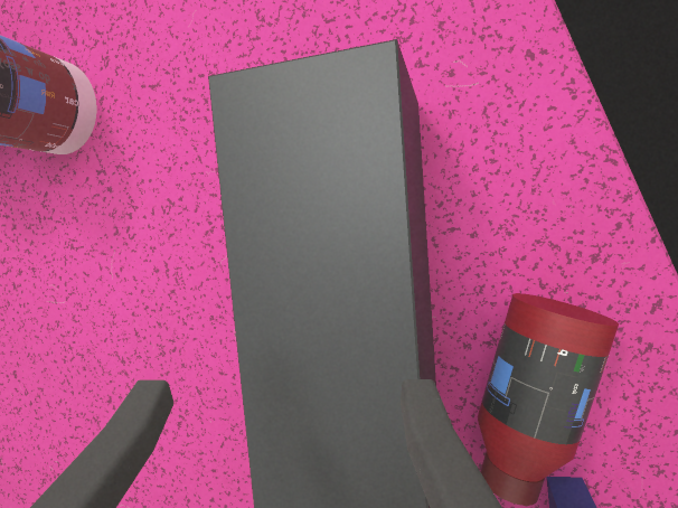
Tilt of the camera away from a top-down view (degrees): 16
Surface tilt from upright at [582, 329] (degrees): 81
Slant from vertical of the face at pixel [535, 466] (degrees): 59
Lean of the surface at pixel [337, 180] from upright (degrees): 90
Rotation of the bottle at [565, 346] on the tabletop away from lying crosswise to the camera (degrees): 78
